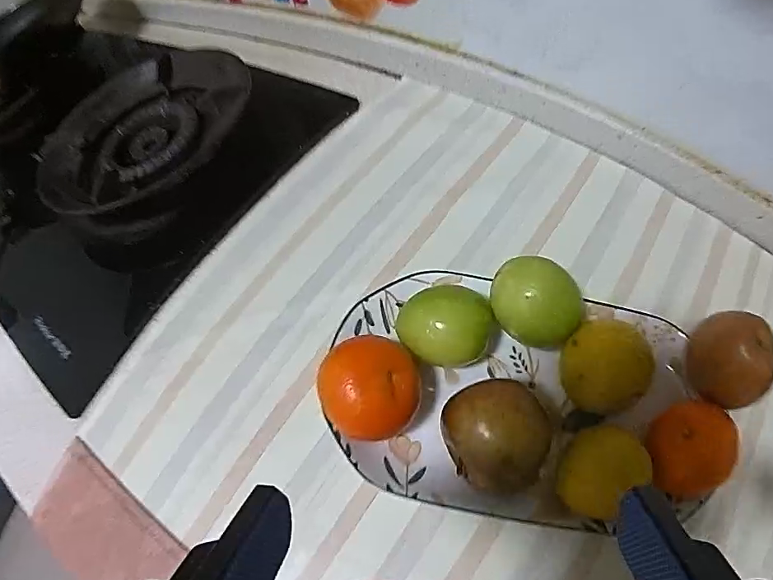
the green apple near (537, 301)_width (cm):
6.0
measured depth of the black gas stove near (98, 185) (cm):
38.0
